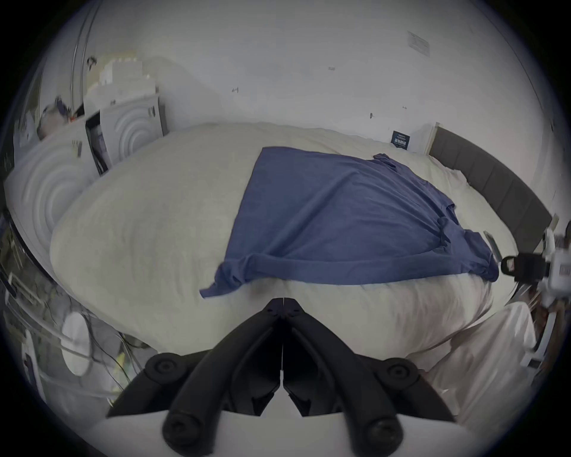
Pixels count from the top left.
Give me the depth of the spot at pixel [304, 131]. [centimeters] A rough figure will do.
83
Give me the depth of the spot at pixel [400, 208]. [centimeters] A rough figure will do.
33
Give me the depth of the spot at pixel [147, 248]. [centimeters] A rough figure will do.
21
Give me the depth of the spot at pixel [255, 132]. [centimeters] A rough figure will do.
73
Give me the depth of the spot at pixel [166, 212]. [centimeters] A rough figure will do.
28
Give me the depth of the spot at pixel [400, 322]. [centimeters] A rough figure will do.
17
